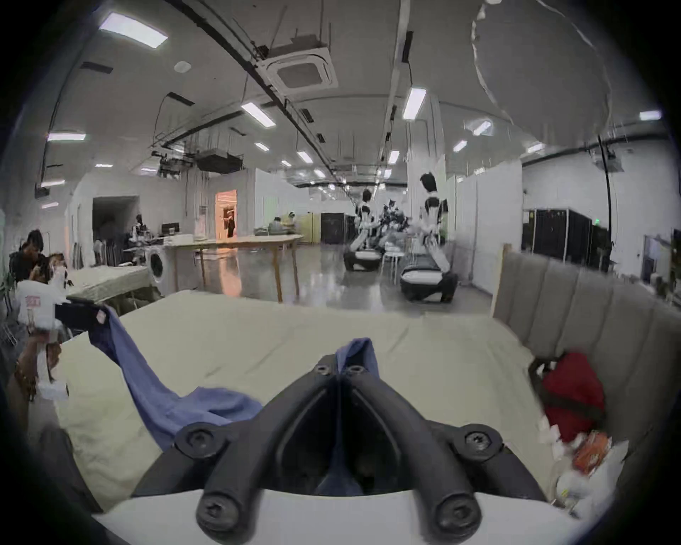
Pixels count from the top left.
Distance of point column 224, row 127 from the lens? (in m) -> 5.86
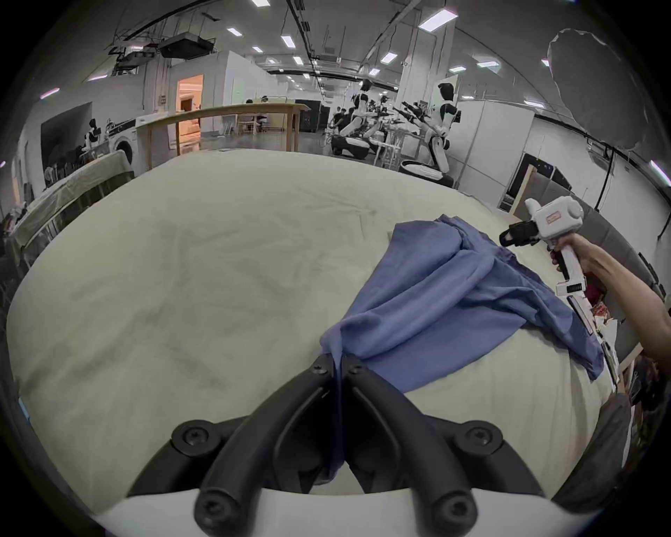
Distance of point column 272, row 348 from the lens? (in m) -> 0.15
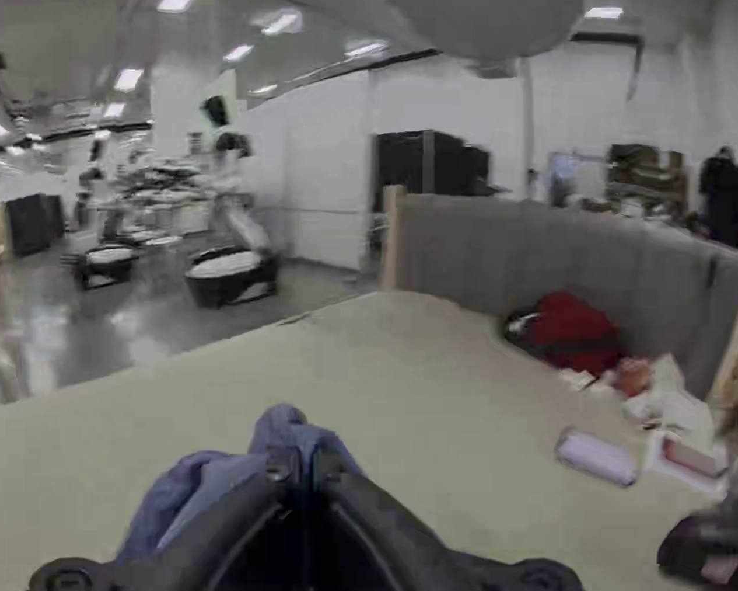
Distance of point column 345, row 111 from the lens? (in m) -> 2.55
